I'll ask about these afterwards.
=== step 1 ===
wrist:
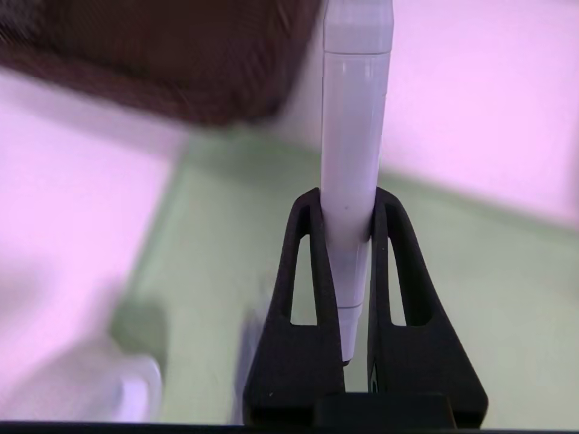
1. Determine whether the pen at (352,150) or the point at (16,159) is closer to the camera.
The pen at (352,150).
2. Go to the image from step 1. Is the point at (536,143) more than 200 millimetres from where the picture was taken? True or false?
True.
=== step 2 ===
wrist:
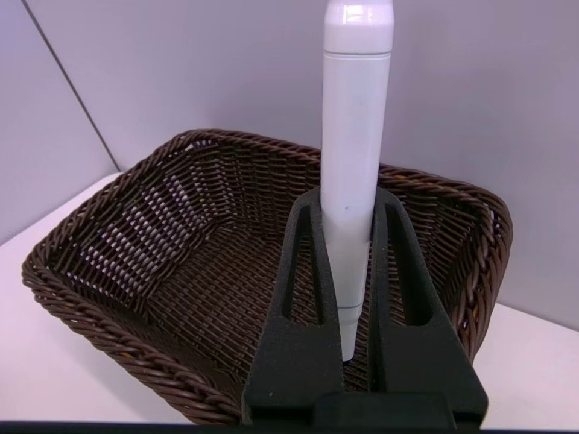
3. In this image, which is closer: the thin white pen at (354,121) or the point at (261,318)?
The thin white pen at (354,121).
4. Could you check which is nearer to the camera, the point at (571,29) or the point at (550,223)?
The point at (571,29).
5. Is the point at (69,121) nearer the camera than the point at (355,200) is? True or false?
False.
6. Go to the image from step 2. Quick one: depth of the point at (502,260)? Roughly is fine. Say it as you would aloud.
Two hundred six millimetres.
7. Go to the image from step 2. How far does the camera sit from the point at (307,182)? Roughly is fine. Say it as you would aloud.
Three hundred twenty-three millimetres.
